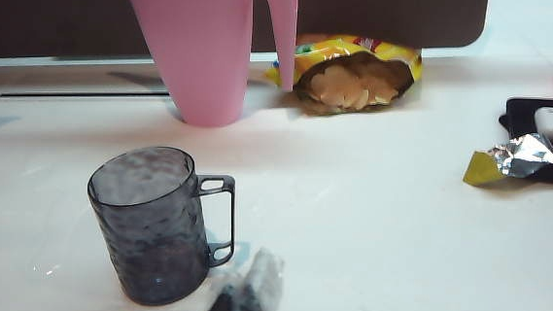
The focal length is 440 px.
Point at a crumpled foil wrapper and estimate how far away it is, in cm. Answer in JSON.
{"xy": [513, 160], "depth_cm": 42.5}
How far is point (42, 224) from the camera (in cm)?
43.8
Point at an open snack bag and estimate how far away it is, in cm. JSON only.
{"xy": [352, 80], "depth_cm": 61.5}
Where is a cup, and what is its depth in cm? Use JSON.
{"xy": [153, 224], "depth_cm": 30.6}
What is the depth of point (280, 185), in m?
0.47
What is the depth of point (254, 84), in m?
0.71
